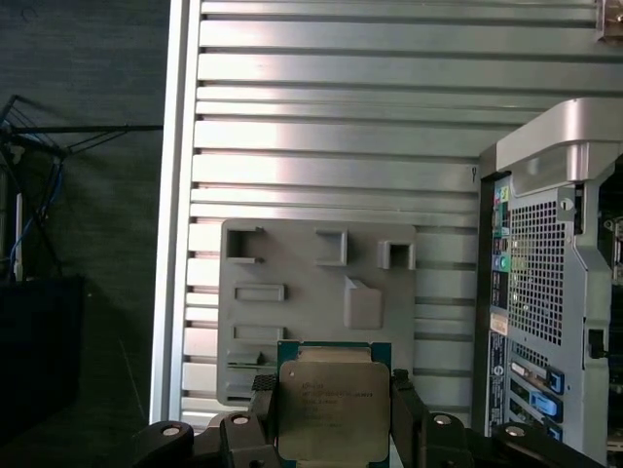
Query: How far does the cpu at (333, 410) lie from the point of view of this shot in mm? Digits only.
Result: 148
Query: The grey fixture plate at (311, 293) or the point at (154, 86), farther from camera?
Result: point at (154, 86)
Query: depth from camera for the open computer case at (545, 293)
Answer in mm. Digits only.
Result: 307
